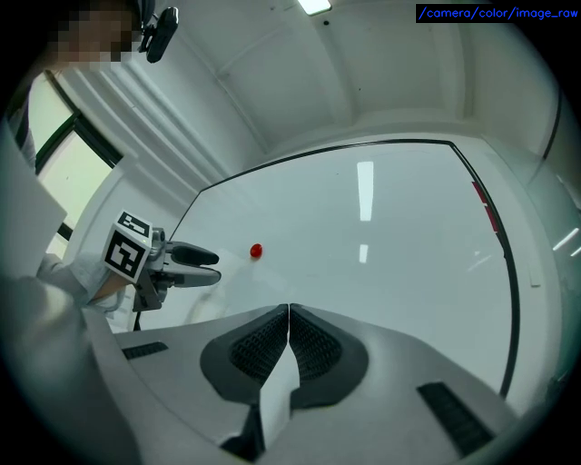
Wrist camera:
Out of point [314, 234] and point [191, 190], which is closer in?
point [314, 234]
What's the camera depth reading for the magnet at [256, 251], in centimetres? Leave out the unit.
27.9
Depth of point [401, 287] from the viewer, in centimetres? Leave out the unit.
14.6
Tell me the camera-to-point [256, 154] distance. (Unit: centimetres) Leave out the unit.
183.2
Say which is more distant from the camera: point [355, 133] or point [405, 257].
point [355, 133]
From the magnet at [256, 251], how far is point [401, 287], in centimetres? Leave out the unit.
25.7
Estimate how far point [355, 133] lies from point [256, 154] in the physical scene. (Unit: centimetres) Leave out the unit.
139.2
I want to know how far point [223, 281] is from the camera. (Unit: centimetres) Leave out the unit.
29.2
